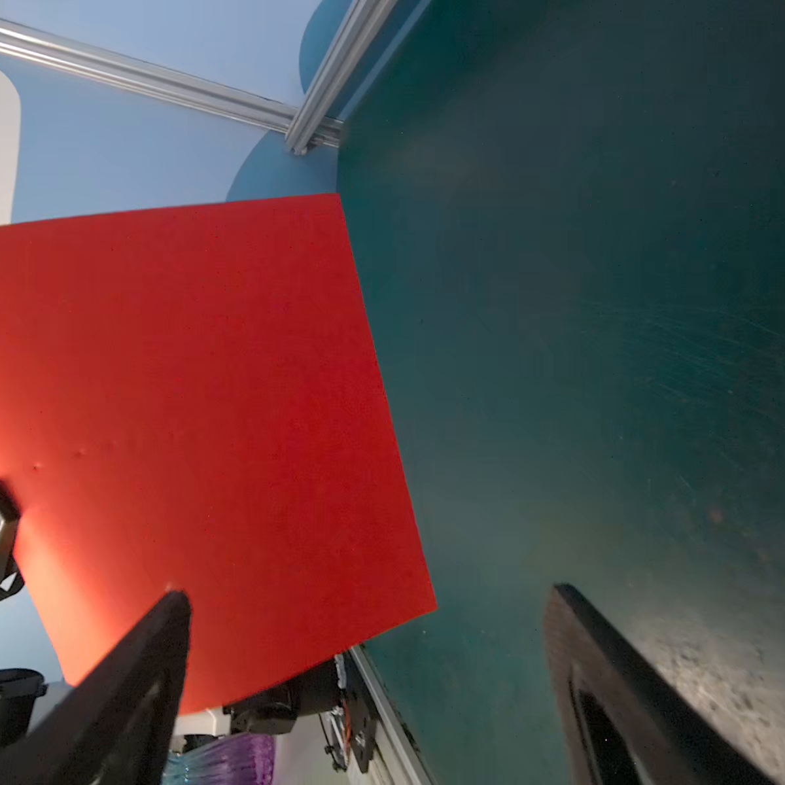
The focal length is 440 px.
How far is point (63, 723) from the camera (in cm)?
6.3
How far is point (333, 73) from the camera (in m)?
0.573
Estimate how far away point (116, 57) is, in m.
0.695
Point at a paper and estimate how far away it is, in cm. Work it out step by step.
Location: (144, 361)
Edge pixels: (98, 215), (215, 705)
Span in pixels = √((215 - 98)² + (705 - 215)²) = 504 px
Physical span ≈ 17.3 cm
Depth = focal length × physical span / span in pixels = 440 × 17.3 / 504 = 15.1 cm
